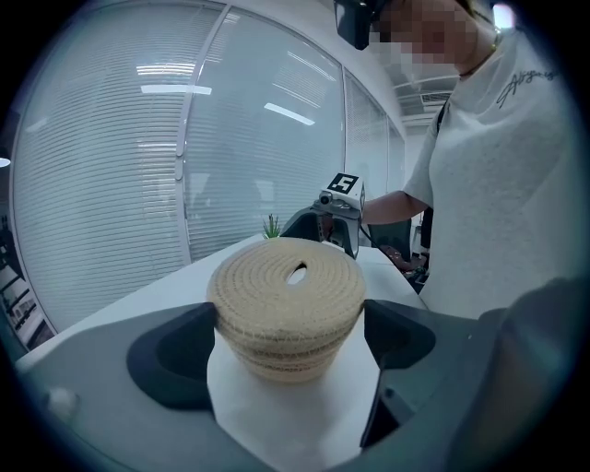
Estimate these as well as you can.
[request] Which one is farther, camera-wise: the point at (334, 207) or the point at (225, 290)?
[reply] The point at (334, 207)
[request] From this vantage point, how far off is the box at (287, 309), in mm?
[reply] 91 mm
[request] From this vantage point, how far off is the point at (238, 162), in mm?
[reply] 582 mm
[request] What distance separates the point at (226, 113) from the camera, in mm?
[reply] 479 mm
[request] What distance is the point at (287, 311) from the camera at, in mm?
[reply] 89 mm
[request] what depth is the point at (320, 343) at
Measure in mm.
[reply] 79 mm
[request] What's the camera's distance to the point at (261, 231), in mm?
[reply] 739 mm
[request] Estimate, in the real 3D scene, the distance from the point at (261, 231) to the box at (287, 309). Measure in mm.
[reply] 676 mm
